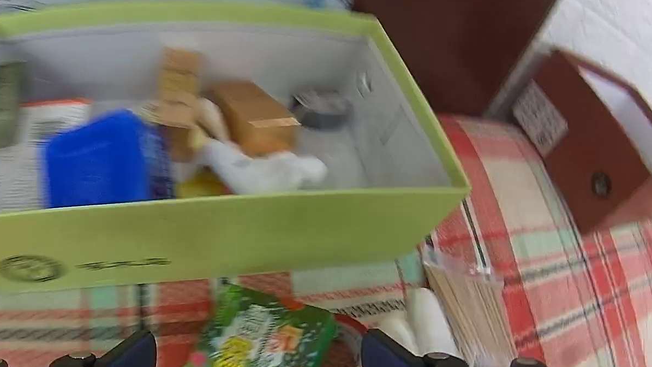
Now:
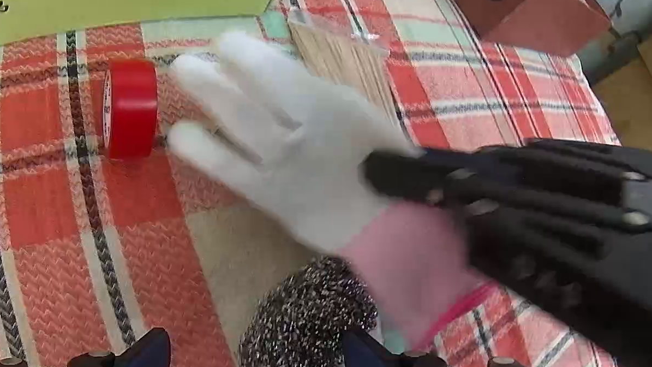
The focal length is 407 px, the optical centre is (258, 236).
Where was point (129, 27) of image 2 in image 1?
[280, 276]
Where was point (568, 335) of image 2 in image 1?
out of view
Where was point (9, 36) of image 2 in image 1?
[162, 279]
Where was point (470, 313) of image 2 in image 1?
out of view
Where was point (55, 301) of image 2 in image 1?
out of view
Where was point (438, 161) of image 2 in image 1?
out of view
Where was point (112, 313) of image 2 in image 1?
out of view
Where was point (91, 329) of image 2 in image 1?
out of view
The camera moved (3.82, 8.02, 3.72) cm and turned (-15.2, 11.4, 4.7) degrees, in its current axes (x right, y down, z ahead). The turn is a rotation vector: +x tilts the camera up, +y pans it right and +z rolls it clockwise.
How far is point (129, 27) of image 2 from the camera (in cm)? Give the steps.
In image 1: (280, 276)
Lens distortion: too large to triangulate
Depth by eye ≈ 20.4 cm
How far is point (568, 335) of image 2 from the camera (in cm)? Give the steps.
In image 1: out of view, so can't triangulate
Depth by eye ≈ 26.5 cm
